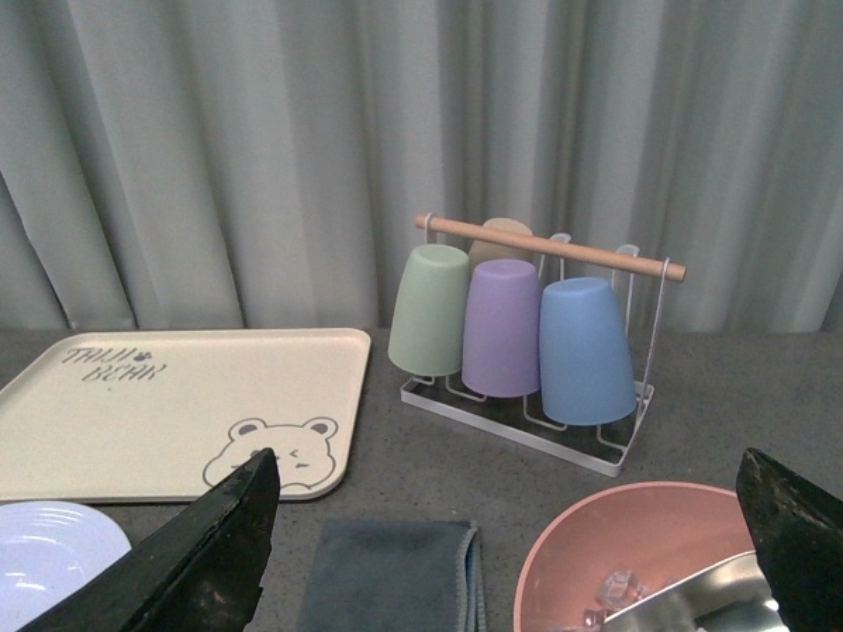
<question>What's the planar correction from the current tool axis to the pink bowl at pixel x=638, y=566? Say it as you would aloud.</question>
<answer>Right: eleven centimetres; down: twenty-four centimetres.</answer>
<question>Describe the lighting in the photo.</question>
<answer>Soft and fairly even</answer>
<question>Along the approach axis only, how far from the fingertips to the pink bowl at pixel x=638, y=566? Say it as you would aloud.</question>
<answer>Sixteen centimetres.</answer>
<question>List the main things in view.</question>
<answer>A cream tray with a bear drawing, a white plate, a folded dark grey towel, a rack of coloured cups, a pink bowl with a metal utensil, and a grey curtain.</answer>
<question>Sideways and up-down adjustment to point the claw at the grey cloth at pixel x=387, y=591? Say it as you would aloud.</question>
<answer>Left: five centimetres; down: twenty-eight centimetres.</answer>
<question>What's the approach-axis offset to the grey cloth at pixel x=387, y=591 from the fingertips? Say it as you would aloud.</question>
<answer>Seventeen centimetres.</answer>
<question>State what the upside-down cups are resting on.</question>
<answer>A white rack with a wooden bar</answer>
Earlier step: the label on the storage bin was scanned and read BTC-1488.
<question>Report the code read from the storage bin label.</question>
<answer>BTC-1488</answer>
